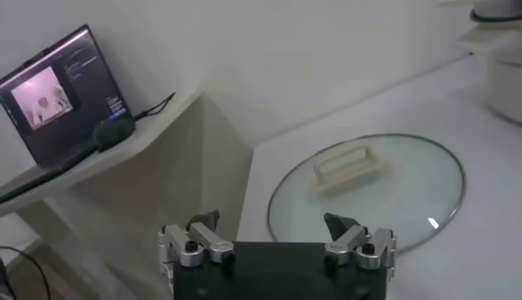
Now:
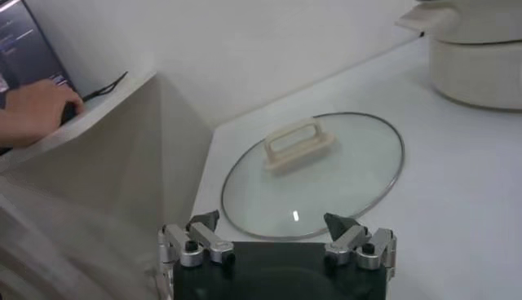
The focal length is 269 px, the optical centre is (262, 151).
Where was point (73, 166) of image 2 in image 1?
[121, 180]
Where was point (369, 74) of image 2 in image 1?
[415, 93]
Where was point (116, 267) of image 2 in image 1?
[153, 279]
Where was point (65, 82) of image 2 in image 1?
[120, 103]
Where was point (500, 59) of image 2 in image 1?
out of view
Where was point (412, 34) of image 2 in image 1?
[460, 52]
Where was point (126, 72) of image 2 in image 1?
[173, 93]
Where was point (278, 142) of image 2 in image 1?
[327, 164]
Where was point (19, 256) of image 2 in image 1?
[70, 263]
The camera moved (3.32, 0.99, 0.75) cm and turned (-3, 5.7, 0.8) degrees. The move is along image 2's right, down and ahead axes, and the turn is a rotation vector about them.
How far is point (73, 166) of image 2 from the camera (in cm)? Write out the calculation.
Same point in image 1: (121, 180)
Lens distortion: small
Without the rotation = (121, 180) rotated by (3, -5.7, -0.8) degrees = (86, 169)
Parallax in x = 86 − 73 = 13 px
Pixels from centre = 86 − 262 = -176 px
Depth = (focal length × move right − pixels from centre × move ahead) ÷ parallax = (269 × 3.32 − (-176) × 0.75) ÷ 13 = (893.08 − (-132)) ÷ 13 = 1025.08 ÷ 13 = 78.9 cm
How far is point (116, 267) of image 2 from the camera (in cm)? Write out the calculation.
Same point in image 1: (153, 279)
Lens distortion: small
Without the rotation = (153, 279) rotated by (3, -5.7, -0.8) degrees = (125, 269)
Parallax in x = 125 − 116 = 9 px, too small to triangulate
Depth ≈ 100.4 cm
